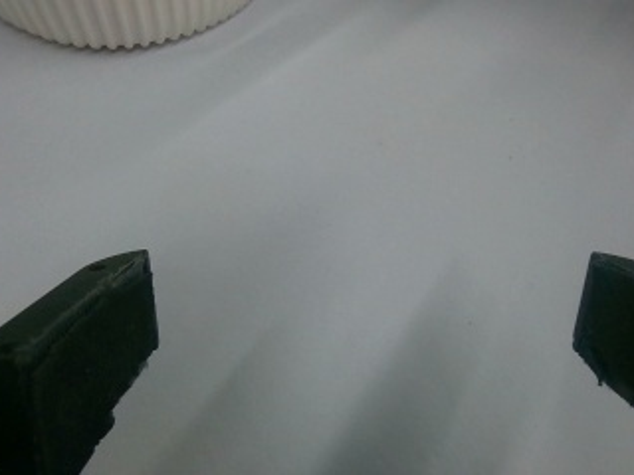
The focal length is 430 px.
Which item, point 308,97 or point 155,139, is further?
point 308,97

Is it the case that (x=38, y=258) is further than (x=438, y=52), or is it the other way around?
(x=438, y=52)

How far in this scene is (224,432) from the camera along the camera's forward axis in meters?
0.118

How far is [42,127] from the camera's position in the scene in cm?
17.6

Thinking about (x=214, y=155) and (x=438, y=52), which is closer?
(x=214, y=155)

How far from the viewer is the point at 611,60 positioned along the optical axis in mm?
259

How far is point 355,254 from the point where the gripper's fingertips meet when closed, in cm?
4.4

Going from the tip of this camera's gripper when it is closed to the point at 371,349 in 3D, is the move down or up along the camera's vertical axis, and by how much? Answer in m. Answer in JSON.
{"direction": "down", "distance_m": 0.028}

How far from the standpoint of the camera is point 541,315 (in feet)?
0.495

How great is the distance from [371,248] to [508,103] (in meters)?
0.126

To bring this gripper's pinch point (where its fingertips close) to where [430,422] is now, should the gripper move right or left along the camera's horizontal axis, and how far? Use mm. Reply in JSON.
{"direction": "right", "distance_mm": 21}

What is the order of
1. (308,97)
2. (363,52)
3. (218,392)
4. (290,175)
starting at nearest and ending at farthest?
(218,392) → (290,175) → (308,97) → (363,52)

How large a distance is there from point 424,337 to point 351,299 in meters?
0.027

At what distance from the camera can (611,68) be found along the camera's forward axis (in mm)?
254

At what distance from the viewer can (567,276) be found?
16.2 centimetres

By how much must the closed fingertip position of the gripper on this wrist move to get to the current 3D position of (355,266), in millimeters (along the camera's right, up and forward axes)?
(2, -3, 41)

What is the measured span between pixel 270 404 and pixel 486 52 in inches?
9.05

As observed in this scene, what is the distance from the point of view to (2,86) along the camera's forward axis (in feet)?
0.613

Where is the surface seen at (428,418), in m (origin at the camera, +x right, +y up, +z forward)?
(0.033, -0.054, 0.126)

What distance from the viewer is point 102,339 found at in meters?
0.068

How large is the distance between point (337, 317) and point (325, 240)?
3.1cm

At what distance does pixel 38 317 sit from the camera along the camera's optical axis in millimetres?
62

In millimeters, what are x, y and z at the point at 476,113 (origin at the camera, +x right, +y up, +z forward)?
(80, 62, 214)

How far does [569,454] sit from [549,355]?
3.1cm

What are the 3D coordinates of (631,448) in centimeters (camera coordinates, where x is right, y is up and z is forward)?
(9.6, -6.4, 12.7)

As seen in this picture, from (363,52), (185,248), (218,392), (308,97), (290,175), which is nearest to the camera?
(218,392)

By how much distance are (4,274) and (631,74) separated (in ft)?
1.081
